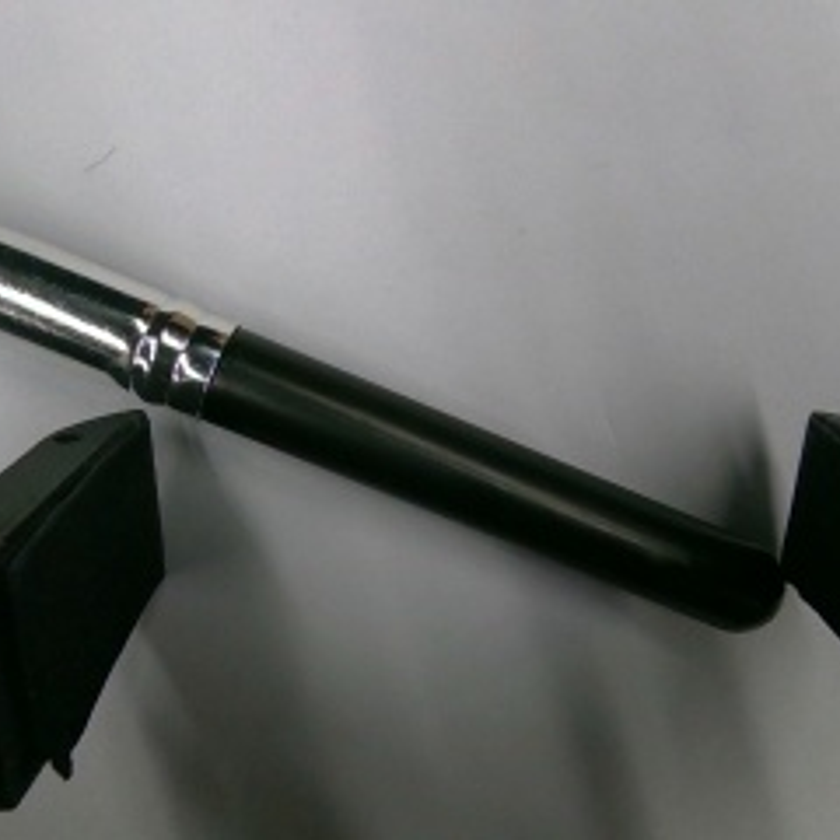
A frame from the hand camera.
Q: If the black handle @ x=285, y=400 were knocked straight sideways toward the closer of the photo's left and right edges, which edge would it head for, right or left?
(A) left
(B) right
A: (A) left
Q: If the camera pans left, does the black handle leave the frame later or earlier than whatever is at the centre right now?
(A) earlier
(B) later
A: (B) later
